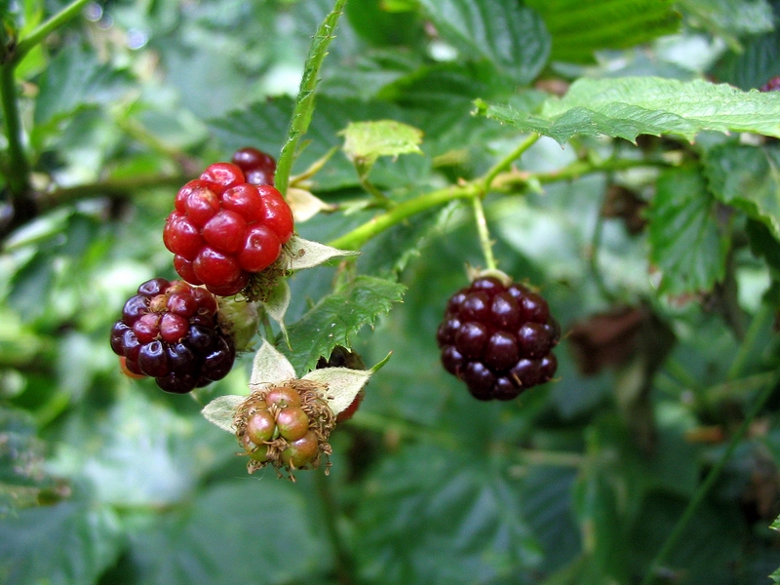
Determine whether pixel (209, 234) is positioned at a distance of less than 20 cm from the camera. Yes
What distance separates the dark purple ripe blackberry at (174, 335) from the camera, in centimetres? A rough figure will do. 12 cm
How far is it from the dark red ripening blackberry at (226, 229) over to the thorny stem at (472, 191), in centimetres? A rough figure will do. 5 cm
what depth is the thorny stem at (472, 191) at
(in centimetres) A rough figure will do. 14 cm
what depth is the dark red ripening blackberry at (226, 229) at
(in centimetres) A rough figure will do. 11 cm
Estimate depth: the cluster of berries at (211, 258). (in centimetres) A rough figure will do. 11 cm
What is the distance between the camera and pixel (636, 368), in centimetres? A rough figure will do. 20 cm
